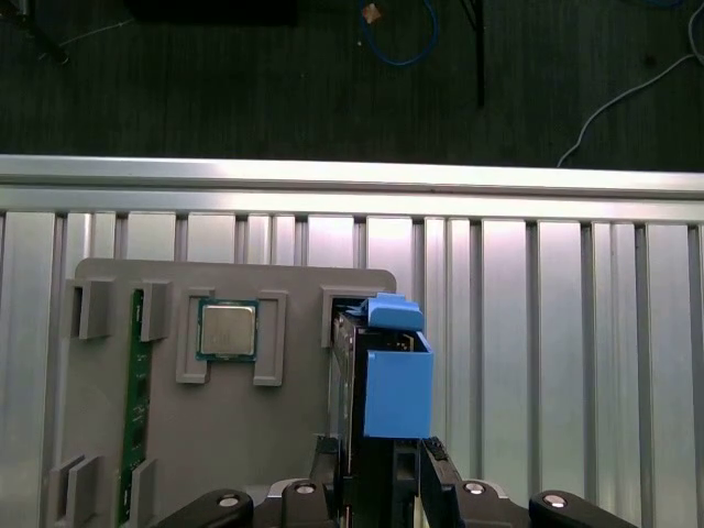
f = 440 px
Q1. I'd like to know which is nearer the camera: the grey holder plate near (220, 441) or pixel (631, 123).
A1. grey holder plate near (220, 441)

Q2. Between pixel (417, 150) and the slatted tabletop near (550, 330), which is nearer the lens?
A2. slatted tabletop near (550, 330)

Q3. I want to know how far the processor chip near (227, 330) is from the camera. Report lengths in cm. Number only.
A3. 26.4

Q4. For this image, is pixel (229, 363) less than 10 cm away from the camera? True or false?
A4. False

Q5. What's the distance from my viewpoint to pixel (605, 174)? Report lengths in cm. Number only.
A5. 30.5

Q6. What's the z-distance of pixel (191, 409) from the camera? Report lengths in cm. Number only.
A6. 27.2

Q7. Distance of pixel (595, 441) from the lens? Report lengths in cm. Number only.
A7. 29.3

